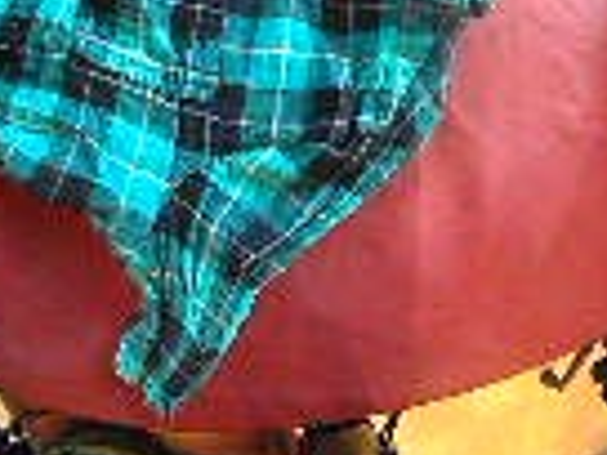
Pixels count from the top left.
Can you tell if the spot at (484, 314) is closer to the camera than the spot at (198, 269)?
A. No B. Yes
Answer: A
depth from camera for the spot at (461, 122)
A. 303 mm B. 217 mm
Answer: B
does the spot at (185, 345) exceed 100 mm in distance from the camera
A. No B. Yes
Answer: B
